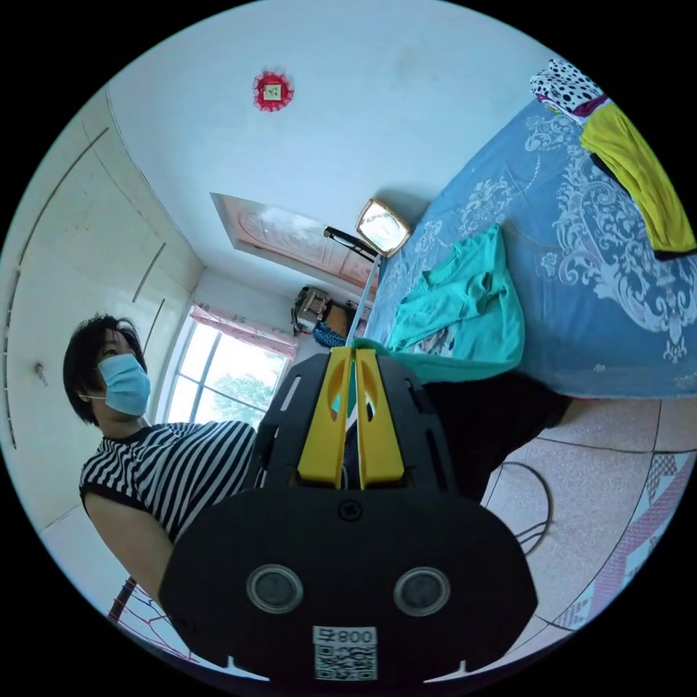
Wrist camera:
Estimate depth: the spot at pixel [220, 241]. The depth is 2213mm.
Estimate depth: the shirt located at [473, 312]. The depth is 472mm.
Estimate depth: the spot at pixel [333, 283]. The depth is 2659mm.
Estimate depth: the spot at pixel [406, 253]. The depth is 1200mm.
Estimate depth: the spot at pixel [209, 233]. The depth is 2062mm.
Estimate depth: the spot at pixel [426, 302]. The depth is 748mm.
